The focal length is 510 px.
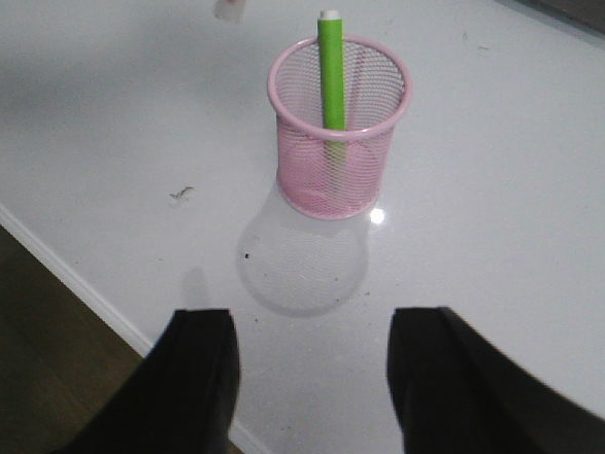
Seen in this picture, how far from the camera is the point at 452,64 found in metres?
0.467

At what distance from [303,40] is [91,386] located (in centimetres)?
95.3

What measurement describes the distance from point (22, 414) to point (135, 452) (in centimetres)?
113.6

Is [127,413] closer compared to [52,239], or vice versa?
[127,413]

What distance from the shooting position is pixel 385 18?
1.638 ft

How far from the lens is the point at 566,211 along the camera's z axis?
38.6cm

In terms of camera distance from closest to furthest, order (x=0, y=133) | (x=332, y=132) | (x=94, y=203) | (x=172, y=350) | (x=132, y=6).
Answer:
(x=172, y=350) → (x=332, y=132) → (x=94, y=203) → (x=0, y=133) → (x=132, y=6)

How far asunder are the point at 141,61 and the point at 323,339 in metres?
0.304

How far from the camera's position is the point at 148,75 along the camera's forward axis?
0.452 metres

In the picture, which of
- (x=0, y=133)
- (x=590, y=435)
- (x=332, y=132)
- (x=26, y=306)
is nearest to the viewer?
(x=590, y=435)

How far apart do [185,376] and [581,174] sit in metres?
0.401

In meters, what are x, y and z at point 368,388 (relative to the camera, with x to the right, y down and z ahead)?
(0.041, 0.099, 0.317)

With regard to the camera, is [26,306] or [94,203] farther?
[26,306]

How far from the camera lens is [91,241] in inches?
14.37

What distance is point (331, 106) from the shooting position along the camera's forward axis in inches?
13.23

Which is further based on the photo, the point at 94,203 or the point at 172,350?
the point at 94,203

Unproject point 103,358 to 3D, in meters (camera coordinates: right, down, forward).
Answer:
(-0.416, 0.276, 1.079)

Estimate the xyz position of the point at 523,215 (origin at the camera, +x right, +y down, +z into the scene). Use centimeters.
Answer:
(16.5, -0.9, 38.3)

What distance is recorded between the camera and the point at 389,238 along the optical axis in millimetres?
371

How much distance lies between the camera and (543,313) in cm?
34.4

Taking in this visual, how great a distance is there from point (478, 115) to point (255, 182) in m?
0.202

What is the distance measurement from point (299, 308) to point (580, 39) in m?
0.386

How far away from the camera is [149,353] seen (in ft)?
0.323
